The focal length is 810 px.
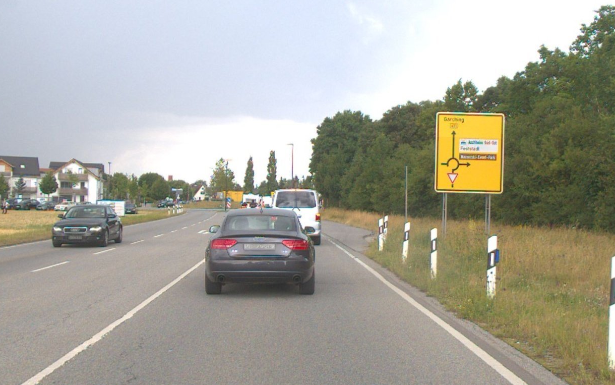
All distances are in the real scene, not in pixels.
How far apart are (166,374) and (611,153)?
2997cm

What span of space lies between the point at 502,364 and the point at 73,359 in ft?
13.5

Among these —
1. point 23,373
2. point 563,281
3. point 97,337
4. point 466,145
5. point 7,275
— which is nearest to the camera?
point 23,373

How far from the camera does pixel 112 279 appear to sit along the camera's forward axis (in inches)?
639

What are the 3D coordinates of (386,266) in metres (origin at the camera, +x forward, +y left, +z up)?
(19.77, -1.93, -1.70)

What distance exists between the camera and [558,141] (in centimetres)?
3916

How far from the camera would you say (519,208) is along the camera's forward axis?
4265 cm

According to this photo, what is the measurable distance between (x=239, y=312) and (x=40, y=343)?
317 centimetres

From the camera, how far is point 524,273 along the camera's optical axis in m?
15.7

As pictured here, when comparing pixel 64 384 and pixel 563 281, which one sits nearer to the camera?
pixel 64 384

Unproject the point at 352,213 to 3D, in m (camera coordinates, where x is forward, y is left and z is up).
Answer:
(72.26, -3.98, -1.75)

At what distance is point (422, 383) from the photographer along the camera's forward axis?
6798mm

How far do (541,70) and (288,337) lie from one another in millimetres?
60477

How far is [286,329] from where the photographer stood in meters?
9.80

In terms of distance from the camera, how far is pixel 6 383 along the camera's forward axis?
22.4ft

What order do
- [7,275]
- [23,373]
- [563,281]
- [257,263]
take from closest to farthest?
[23,373] → [257,263] → [563,281] → [7,275]

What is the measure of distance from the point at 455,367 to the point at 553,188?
33.3 metres

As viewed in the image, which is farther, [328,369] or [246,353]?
[246,353]

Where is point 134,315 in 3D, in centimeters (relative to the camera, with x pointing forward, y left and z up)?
(1106, 234, -159)

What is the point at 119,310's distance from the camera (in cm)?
1163

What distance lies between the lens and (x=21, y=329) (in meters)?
9.83

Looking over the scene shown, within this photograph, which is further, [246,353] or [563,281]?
[563,281]

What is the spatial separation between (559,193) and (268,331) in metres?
28.2
